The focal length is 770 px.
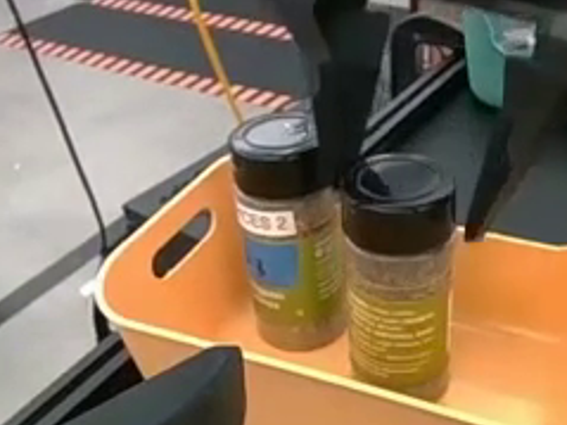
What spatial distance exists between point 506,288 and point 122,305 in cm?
17.3

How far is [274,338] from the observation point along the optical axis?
371mm

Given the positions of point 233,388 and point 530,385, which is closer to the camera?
point 233,388

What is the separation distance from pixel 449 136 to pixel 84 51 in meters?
2.688

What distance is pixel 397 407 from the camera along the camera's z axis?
23.7 centimetres

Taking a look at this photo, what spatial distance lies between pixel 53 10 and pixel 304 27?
339.4 centimetres

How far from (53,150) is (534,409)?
223.6 cm

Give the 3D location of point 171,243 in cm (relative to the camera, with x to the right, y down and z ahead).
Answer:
(-4.9, 1.4, 35.7)

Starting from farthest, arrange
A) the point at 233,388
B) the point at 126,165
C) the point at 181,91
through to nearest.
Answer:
1. the point at 181,91
2. the point at 126,165
3. the point at 233,388

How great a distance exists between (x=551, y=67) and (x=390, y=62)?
1.444 ft

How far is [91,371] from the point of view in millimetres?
356

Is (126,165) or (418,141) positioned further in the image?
(126,165)

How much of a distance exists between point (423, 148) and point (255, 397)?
0.303 meters

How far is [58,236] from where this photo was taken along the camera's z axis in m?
2.011

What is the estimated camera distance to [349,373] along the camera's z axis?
13.81 inches

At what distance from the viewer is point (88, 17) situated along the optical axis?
131.34 inches

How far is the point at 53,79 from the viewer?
2841 mm

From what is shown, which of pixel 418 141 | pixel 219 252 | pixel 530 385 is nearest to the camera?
pixel 530 385

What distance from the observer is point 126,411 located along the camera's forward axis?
3.32 inches

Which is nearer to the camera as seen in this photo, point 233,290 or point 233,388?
point 233,388

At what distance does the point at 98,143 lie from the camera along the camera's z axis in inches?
94.54

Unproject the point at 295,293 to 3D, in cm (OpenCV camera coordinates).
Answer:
(0.6, 3.7, 35.2)

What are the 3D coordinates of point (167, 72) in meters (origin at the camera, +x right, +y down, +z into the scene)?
(-0.392, -0.485, 2.809)
